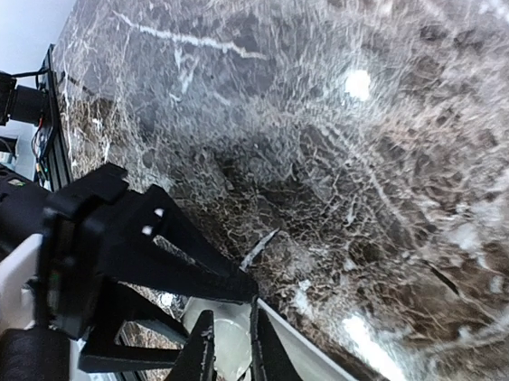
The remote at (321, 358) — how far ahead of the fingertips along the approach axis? 0.8 centimeters or so.
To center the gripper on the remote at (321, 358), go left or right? That's right.
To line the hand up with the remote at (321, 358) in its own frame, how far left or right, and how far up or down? Move 4.2 centimeters right and 4.6 centimeters down.
